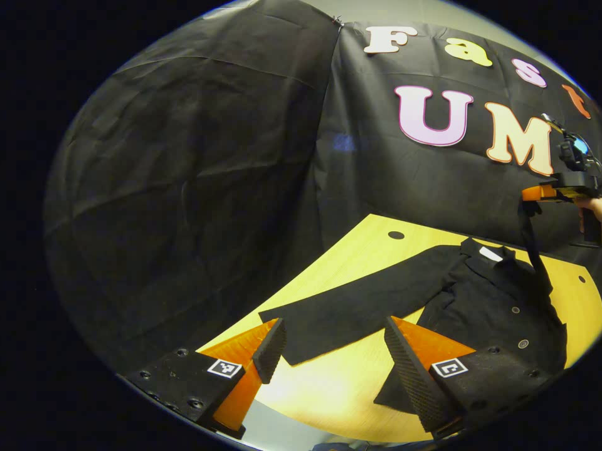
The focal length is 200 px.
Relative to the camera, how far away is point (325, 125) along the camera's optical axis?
31.49 inches

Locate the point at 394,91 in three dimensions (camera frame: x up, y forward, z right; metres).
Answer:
(0.654, 0.589, 0.354)

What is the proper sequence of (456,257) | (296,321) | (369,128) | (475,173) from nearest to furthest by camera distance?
(296,321) < (456,257) < (475,173) < (369,128)

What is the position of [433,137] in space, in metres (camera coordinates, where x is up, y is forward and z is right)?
(0.391, 0.561, 0.481)

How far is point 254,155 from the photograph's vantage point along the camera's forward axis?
0.555 meters

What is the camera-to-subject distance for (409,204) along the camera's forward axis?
0.697 meters

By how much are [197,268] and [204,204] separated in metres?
0.187

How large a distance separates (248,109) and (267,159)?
19.6 centimetres

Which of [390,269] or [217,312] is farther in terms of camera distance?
[217,312]

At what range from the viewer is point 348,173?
83.4 centimetres

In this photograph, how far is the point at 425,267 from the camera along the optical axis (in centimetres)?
37.1

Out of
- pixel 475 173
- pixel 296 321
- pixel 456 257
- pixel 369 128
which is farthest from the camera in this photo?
pixel 369 128

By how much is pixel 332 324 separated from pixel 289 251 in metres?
0.565

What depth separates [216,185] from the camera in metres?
0.475

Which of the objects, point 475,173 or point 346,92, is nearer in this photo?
point 475,173

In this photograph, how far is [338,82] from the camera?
28.45 inches

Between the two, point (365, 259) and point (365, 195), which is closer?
point (365, 259)

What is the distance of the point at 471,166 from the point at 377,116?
45.3 centimetres

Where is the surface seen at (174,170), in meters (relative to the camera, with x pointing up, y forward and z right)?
(0.138, 0.365, -0.291)

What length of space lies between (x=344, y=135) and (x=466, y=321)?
0.879 meters

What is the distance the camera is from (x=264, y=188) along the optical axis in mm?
629

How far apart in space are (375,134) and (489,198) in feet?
1.813

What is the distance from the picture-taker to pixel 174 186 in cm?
37.6
